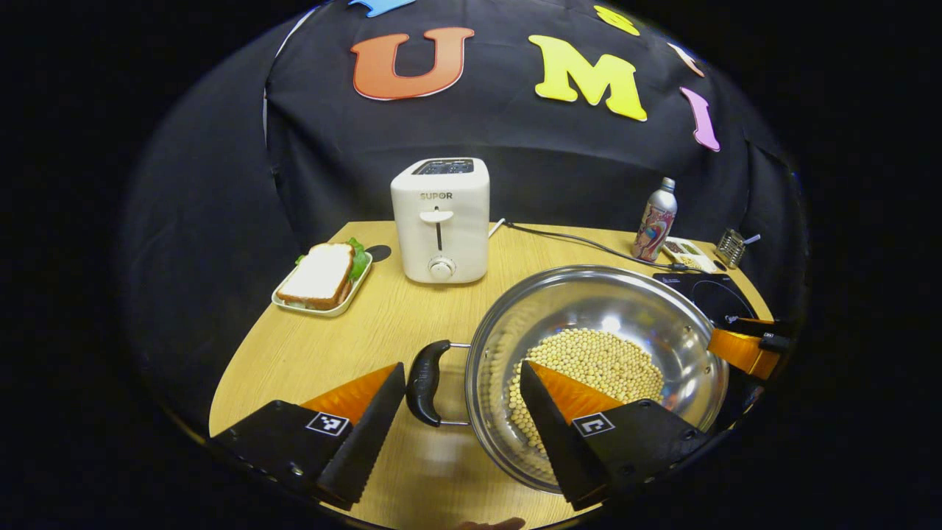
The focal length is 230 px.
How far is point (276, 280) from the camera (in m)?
0.453
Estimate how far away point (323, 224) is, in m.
0.520
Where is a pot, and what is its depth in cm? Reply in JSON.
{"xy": [593, 297], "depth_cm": 22.6}
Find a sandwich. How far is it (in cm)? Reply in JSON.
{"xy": [315, 289], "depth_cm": 23.9}
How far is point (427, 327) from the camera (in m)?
0.246
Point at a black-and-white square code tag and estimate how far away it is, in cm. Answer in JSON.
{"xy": [328, 424], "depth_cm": 6.1}
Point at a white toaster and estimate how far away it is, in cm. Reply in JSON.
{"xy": [439, 190], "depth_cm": 22.7}
